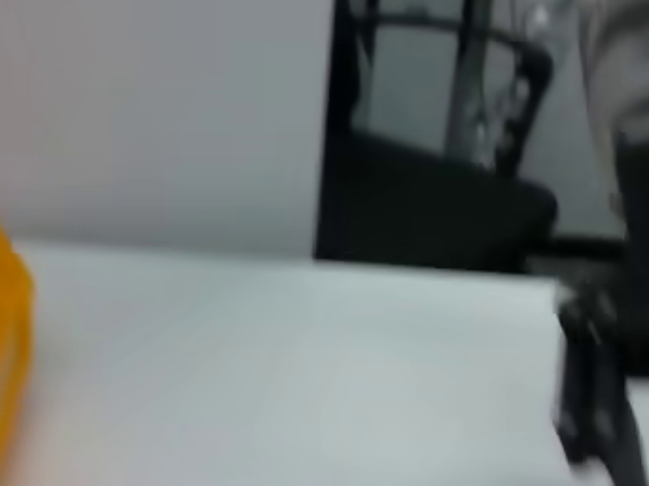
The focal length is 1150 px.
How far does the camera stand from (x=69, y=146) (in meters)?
0.779

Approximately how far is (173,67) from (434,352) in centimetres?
26.6

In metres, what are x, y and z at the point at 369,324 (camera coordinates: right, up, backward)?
(0.027, -0.048, -0.687)

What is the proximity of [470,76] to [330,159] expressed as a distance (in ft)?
2.165

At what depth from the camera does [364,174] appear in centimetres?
189.8

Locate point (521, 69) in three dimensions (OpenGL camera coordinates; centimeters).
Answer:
(31.2, 27.9, -190.0)

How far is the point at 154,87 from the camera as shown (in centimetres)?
77.1

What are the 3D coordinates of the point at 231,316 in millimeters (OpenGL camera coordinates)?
(-55, -44, -680)

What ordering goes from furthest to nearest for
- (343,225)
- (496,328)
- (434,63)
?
(434,63) > (343,225) > (496,328)

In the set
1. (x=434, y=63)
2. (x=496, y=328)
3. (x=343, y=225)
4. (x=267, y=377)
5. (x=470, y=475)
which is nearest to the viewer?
(x=470, y=475)

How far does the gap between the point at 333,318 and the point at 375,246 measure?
3.108 feet

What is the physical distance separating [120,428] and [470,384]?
191mm

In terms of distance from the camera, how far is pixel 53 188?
0.789 m

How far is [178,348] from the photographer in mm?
637

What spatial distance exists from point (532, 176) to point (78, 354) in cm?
237.2

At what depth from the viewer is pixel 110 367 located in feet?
1.997

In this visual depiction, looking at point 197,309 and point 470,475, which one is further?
point 197,309

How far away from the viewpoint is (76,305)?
0.679 meters

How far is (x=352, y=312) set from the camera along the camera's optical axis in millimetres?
700

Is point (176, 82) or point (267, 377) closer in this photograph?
point (267, 377)

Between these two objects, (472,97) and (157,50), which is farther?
(472,97)

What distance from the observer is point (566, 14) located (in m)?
2.229

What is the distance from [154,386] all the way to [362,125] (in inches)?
78.20
